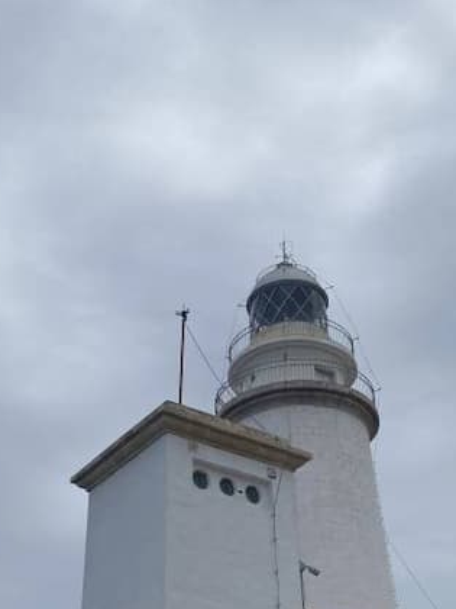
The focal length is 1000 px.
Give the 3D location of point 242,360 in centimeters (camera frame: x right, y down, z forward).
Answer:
(33, 128, 2264)

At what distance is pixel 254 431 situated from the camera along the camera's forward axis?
11350 mm

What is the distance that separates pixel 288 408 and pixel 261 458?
9.39m

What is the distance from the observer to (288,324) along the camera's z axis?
2277 centimetres

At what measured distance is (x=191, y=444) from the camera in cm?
1077

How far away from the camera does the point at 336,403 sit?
68.3 ft

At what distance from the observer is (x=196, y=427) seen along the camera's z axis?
1078 centimetres

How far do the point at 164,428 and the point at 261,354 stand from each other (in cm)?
1175

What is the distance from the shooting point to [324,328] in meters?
23.2

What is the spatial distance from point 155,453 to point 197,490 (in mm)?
613

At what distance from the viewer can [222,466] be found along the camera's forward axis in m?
10.9

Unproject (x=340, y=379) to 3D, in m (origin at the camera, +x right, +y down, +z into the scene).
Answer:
(2.48, 1.66, 22.03)

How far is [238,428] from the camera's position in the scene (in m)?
11.1

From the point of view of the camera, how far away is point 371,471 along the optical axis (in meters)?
20.5

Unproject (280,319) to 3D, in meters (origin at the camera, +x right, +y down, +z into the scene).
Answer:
(1.21, 0.38, 23.44)
